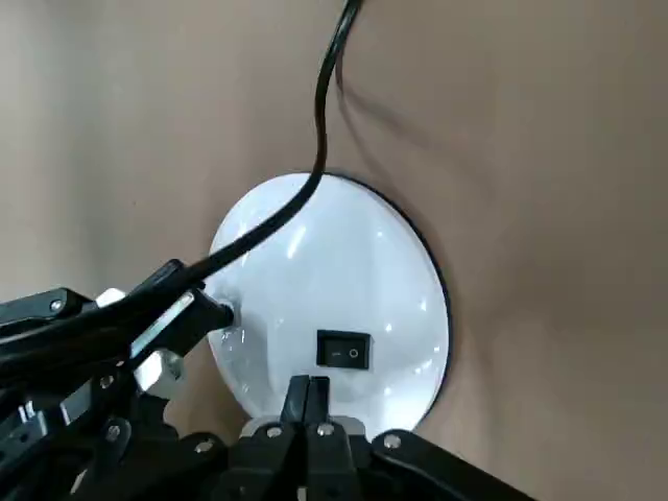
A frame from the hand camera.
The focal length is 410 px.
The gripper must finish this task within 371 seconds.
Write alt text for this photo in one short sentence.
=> A black robot gripper hovers near a glossy white lamp base with a black rocker switch and a black cable.
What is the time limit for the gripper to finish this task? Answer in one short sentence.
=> The time limit is 371 seconds.
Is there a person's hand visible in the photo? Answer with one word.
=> No
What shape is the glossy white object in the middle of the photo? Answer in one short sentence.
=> It is round, like a disc or shallow dome.
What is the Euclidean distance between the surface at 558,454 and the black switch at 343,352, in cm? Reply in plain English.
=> Measured in 3D, the distance from the surface at 558,454 to the black switch at 343,352 is 9.0 cm.
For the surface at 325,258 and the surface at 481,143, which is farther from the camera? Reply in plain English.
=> Between the surface at 325,258 and the surface at 481,143, the object deeper in the scene is the surface at 325,258.
